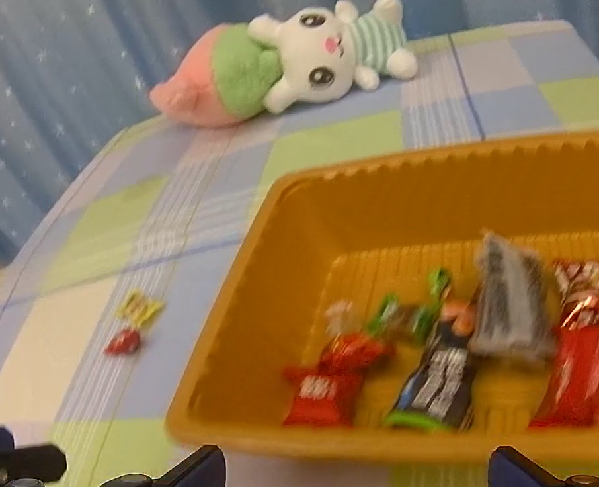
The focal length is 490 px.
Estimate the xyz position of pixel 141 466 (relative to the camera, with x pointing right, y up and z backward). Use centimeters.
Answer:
(-11.1, -14.4, -29.8)

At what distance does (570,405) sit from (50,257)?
0.62 meters

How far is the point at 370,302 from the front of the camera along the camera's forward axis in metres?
0.33

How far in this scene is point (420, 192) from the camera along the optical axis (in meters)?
0.33

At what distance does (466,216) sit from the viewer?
1.055ft

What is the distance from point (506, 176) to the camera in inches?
11.76

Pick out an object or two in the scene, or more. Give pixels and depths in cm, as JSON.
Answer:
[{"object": "orange tray", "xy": [491, 188], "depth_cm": 30.6}, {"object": "yellow candy", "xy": [141, 308], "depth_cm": 41.3}, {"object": "red candy", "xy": [124, 342], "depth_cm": 38.3}]

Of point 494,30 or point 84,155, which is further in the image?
point 84,155

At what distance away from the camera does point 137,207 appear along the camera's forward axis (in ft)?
1.95

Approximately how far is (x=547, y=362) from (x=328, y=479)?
0.432ft

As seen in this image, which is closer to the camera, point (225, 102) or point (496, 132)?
point (496, 132)

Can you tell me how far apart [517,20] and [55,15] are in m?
0.81

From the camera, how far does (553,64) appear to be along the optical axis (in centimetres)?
49.2

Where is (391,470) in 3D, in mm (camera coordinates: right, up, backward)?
(46, -115, -231)

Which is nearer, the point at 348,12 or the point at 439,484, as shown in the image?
the point at 439,484

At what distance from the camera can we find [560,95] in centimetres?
43.7

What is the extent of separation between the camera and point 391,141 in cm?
47.2

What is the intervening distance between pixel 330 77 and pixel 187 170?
20.8 cm
